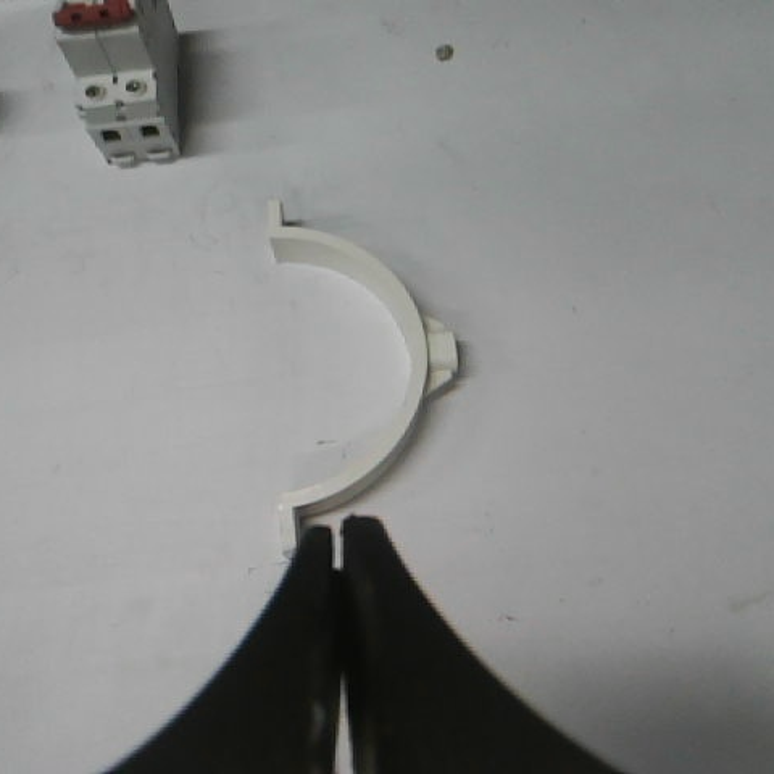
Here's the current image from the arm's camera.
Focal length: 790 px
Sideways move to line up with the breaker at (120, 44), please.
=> For the breaker at (120, 44): 94 millimeters to the left.
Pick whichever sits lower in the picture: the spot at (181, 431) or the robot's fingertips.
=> The robot's fingertips are lower in the picture.
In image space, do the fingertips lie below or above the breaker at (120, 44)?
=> The fingertips appear below the breaker at (120, 44) in the photo.
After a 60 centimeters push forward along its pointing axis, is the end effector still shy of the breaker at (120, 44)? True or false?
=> False.
